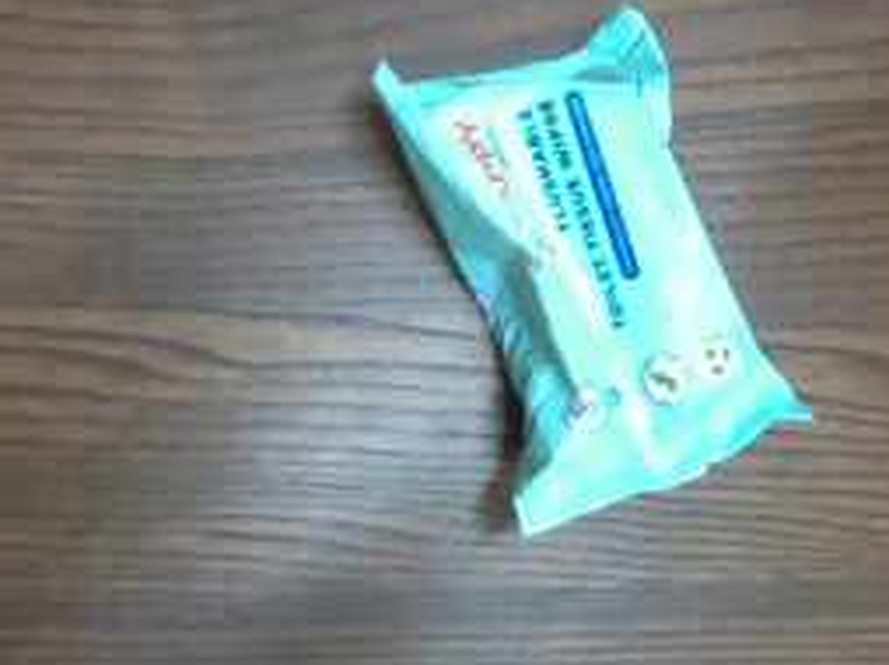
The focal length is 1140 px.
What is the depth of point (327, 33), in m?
0.31
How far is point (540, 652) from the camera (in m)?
0.30
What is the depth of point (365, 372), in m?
0.30
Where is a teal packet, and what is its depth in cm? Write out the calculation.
Position in the image: (652, 390)
Endpoints: (531, 65), (670, 484)
Apparent size = √((670 − 531)² + (484 − 65)²) = 441 px
Actual size ≈ 11.3 cm
Distance = focal length × actual size / apparent size = 1140 × 11.3 / 441 = 29.2 cm
